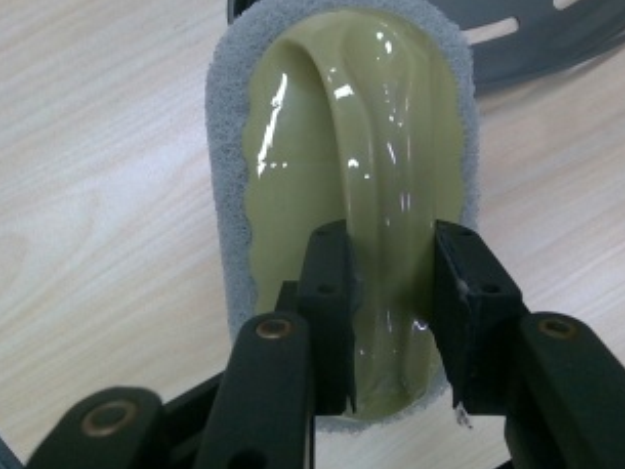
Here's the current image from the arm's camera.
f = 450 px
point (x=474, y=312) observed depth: 7.4 cm.
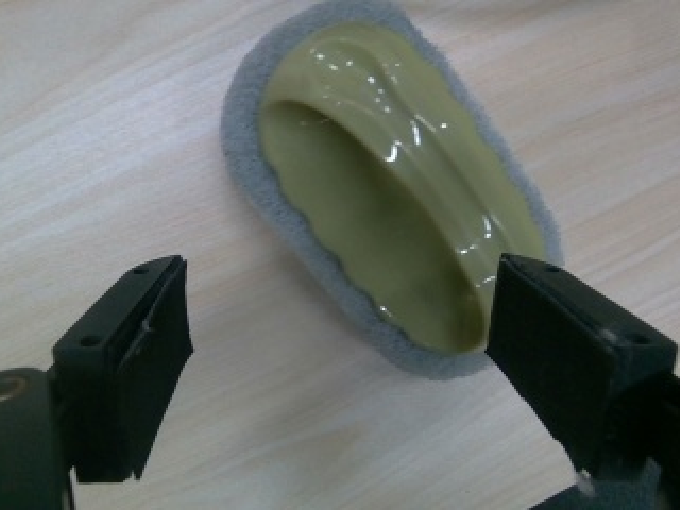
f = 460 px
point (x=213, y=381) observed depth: 17.2 cm.
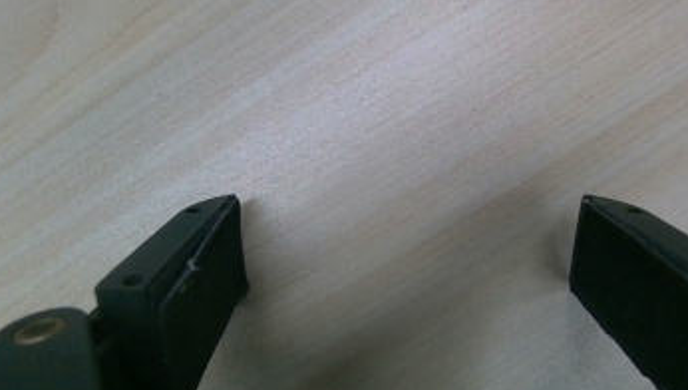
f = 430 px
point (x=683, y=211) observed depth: 10.4 cm.
